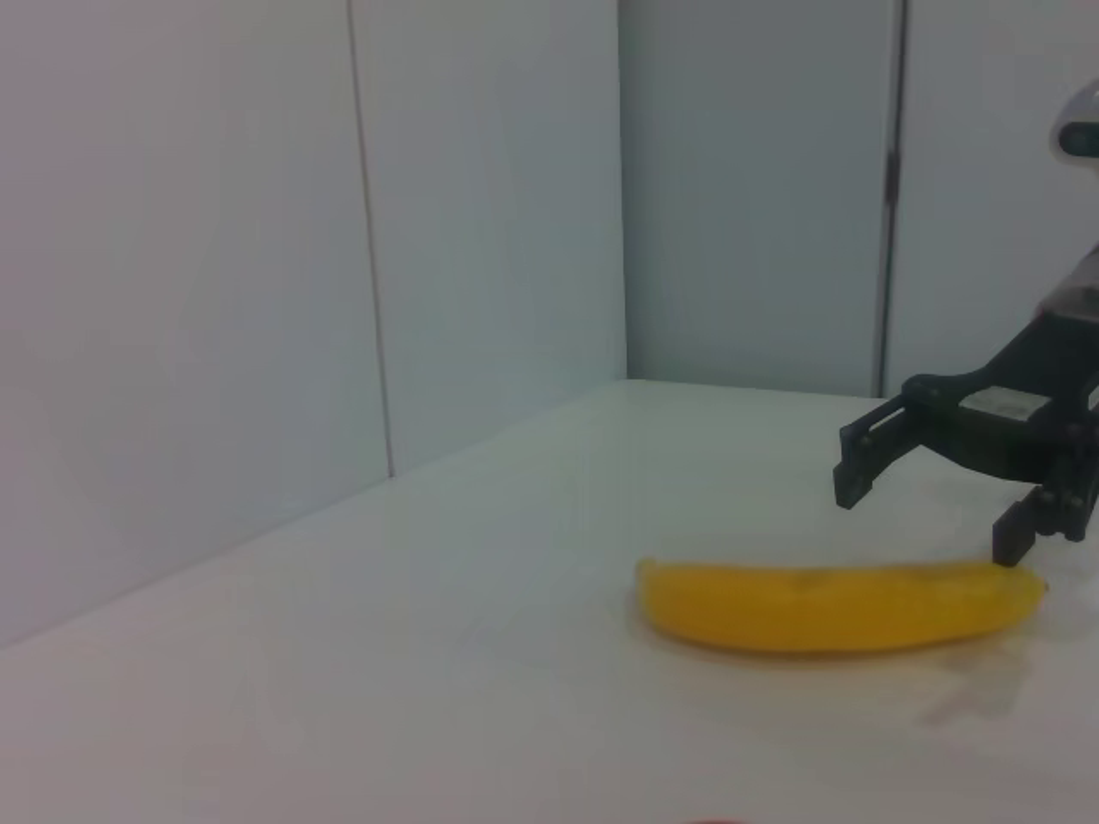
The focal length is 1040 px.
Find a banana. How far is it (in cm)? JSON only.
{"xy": [826, 605], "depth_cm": 46.0}
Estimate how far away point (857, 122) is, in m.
0.942
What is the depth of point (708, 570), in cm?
49.2
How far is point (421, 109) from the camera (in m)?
0.755
